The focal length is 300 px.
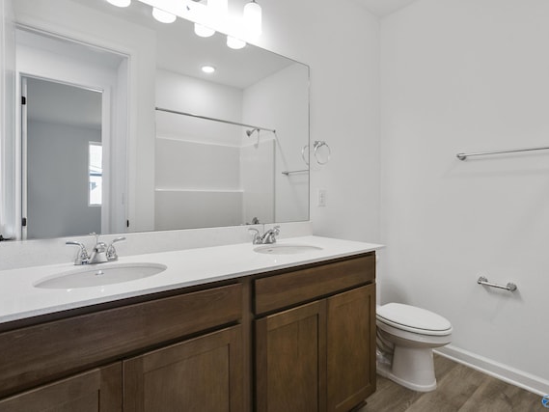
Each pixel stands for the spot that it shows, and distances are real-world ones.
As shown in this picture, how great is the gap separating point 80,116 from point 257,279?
953 mm

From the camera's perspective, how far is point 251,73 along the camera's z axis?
171 centimetres

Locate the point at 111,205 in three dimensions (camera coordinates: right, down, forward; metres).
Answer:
(-0.69, 0.00, 1.28)

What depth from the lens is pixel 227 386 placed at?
3.17 ft

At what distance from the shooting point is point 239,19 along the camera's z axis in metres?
1.65

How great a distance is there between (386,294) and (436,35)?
77.5 inches

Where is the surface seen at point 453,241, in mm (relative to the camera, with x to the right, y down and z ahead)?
(1225, 243, 2003)

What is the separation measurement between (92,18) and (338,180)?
5.22ft

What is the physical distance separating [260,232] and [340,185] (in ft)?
2.42

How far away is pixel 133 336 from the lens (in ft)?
2.62

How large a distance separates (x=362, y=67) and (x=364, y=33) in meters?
0.27

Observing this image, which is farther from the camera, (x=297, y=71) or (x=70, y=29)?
(x=297, y=71)

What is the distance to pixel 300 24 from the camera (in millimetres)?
1907

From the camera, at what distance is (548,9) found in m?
1.59

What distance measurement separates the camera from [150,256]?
127 centimetres

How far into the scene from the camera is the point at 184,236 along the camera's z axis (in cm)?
144

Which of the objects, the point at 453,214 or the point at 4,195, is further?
the point at 453,214

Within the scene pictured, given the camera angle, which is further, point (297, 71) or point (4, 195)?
point (297, 71)

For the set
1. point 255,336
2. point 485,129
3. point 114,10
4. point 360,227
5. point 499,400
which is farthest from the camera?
point 360,227

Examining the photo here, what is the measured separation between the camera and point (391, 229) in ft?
7.79

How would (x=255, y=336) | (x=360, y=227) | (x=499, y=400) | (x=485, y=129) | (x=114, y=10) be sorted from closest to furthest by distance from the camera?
(x=255, y=336) → (x=114, y=10) → (x=499, y=400) → (x=485, y=129) → (x=360, y=227)

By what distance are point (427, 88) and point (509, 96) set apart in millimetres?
526

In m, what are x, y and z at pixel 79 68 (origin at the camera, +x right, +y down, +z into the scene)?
(-0.78, -0.55, 1.21)
